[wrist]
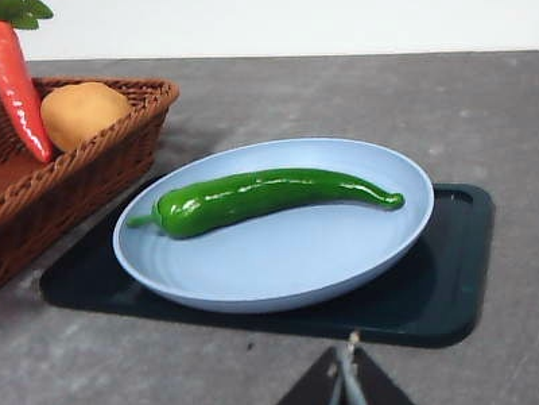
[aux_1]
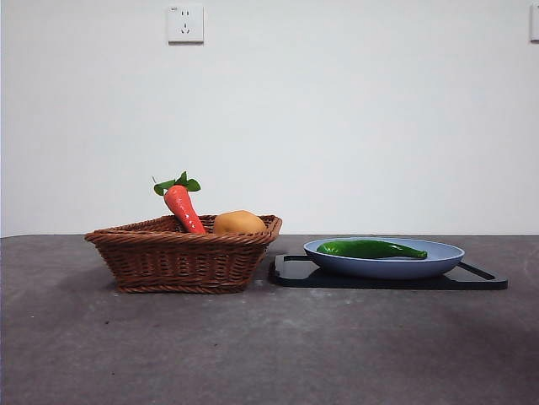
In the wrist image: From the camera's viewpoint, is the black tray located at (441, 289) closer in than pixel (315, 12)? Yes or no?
Yes
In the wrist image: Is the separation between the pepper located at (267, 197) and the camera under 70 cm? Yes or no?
Yes
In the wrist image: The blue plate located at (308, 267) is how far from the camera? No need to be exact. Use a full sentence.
The depth of the blue plate located at (308, 267) is 36 cm.
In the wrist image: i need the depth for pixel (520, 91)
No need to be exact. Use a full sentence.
The photo places pixel (520, 91) at a depth of 57 cm.
